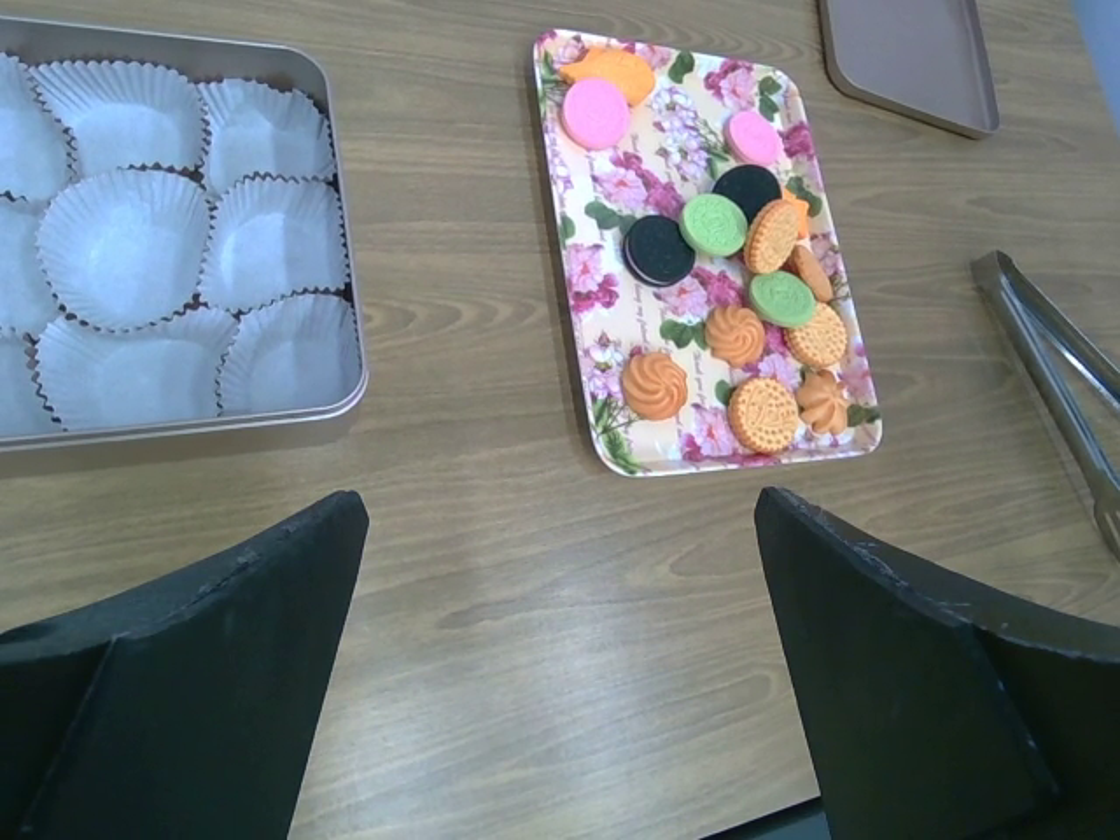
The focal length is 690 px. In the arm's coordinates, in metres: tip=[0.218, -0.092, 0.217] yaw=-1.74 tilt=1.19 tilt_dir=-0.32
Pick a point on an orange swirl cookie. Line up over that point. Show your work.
Orange swirl cookie: pixel (655, 384)
Where the gripper would land: (416, 573)
Offset right in the image ≈ 0.131 m
Offset up in the image ≈ 0.110 m
Image right, in the arm's axes = (cos(yaw), sin(yaw)) = (cos(-1.74), sin(-1.74)) = (-0.168, -0.986)
Image up, in the arm's axes = (-sin(yaw), cos(yaw)) = (0.986, -0.168)
Move = offset right * image right + offset up * image up = 0.131 * (-0.168, -0.986) + 0.110 * (0.986, -0.168) = (0.086, -0.148) m
New position = tip + move = (0.218, -0.092) + (0.086, -0.148) = (0.304, -0.240) m
Length of the move = sqrt(0.086^2 + (-0.148)^2) = 0.171 m
Already lined up (within 0.02 m)? 0.171 >= 0.02, so no
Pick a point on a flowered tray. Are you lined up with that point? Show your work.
Flowered tray: pixel (671, 158)
Where the gripper would land: (416, 573)
Offset right in the image ≈ 0.157 m
Offset up in the image ≈ 0.277 m
Image right, in the arm's axes = (cos(yaw), sin(yaw)) = (cos(-1.74), sin(-1.74)) = (-0.168, -0.986)
Image up, in the arm's axes = (-sin(yaw), cos(yaw)) = (0.986, -0.168)
Move = offset right * image right + offset up * image up = 0.157 * (-0.168, -0.986) + 0.277 * (0.986, -0.168) = (0.247, -0.201) m
New position = tip + move = (0.218, -0.092) + (0.247, -0.201) = (0.465, -0.293) m
Length of the move = sqrt(0.247^2 + (-0.201)^2) = 0.318 m
Lined up (within 0.02 m)? 0.318 >= 0.02, so no
